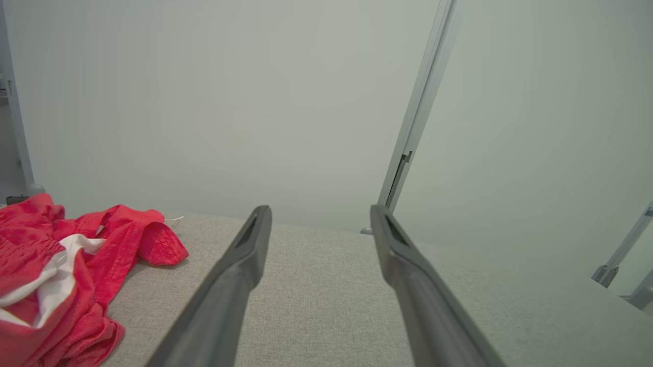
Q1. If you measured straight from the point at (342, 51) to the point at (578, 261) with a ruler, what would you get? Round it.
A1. Roughly 47 inches

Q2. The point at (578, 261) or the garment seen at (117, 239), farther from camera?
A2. The point at (578, 261)

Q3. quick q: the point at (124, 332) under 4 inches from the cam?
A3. No

